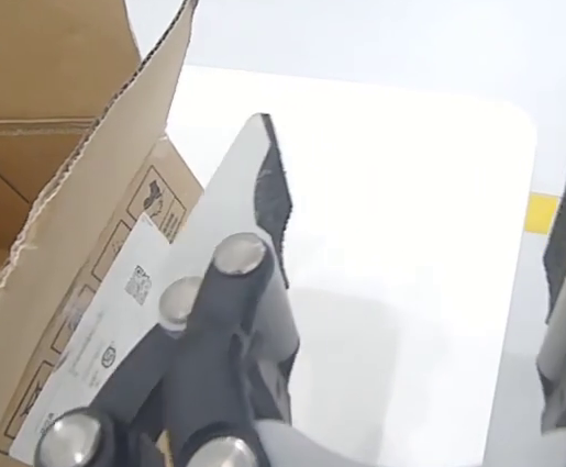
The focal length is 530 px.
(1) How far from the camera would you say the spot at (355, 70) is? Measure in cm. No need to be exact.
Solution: 149cm
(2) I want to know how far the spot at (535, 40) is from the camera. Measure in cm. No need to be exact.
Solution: 135cm
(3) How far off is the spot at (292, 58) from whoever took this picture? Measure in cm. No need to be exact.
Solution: 160cm
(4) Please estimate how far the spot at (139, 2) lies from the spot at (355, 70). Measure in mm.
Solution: 980mm
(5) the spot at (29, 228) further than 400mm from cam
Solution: nope
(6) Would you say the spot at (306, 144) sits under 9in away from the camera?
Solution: nope
